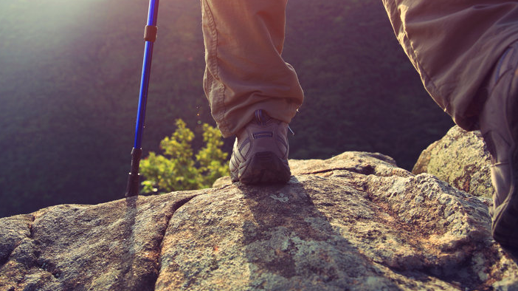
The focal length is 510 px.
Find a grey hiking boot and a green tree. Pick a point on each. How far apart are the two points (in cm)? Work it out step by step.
Grey hiking boot: pixel (260, 151), depth ~ 73.3 cm
Green tree: pixel (184, 161), depth ~ 257.8 cm
Difference across the image ~ 31.9 cm
Depth difference = 257.8 - 73.3 = 184.5 cm
Total distance = sqrt(difference across the image**2 + depth difference**2) = sqrt(31.9**2 + 184.5**2) = 187.2 cm
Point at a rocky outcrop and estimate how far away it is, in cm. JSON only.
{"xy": [459, 162], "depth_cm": 100.7}
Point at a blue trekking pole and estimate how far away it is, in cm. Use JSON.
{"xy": [147, 47], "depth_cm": 103.8}
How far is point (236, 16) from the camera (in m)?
0.748
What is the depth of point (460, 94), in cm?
55.9
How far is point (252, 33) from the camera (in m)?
0.739
